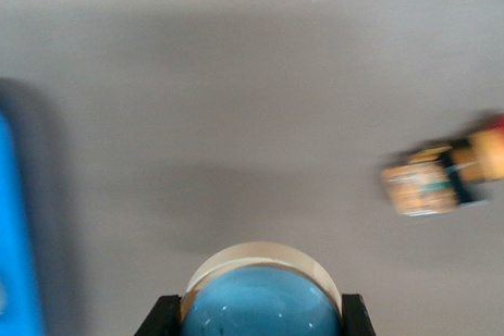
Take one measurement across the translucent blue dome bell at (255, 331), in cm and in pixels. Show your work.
True size ≈ 5.3 cm
Edges: (182, 331), (340, 331)
Size in the image = 340 − 182 = 158 px
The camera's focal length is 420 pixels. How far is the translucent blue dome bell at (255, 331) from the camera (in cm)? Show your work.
Distance from the camera = focal length × true size / size in the image = 420 × 5.3 / 158 = 14.1 cm
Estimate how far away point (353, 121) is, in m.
0.26
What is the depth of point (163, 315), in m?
0.14
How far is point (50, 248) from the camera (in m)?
0.31
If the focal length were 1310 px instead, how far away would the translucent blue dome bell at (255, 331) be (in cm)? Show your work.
Distance from the camera = focal length × true size / size in the image = 1310 × 5.3 / 158 = 43.9 cm
